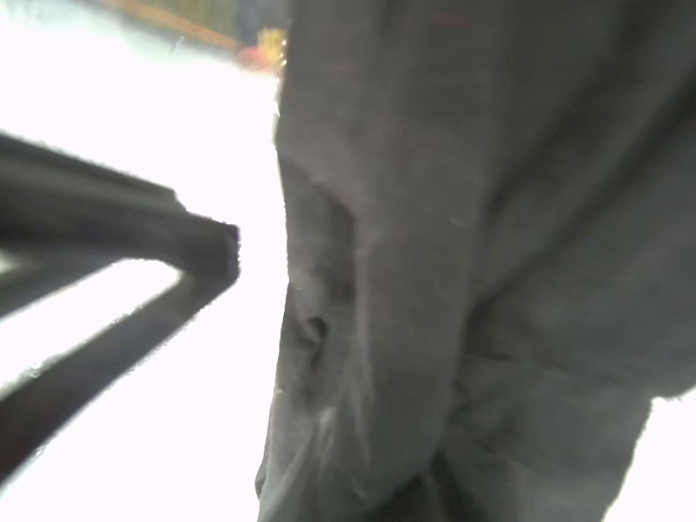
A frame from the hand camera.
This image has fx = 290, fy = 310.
In terms of distance to the camera, which is greater: the spot at pixel <452, 488> or the spot at pixel <297, 429>? spot at pixel <297, 429>
Give me the range from the camera to the spot at pixel <270, 468>. (in centimetres) Number only. 10.7
Find out if the spot at pixel <299, 422> is farther than 20 cm from the camera
True or false? False.
Depth estimate for the spot at pixel <489, 495>, please. (in centimetres) Number only. 7.6
Does the spot at pixel <246, 496> sit beyond the 6 cm mark from the camera? True or false? True.
how far the spot at pixel <299, 422> from the spot at pixel <270, 468>
(in centimetres) Number only. 1.9
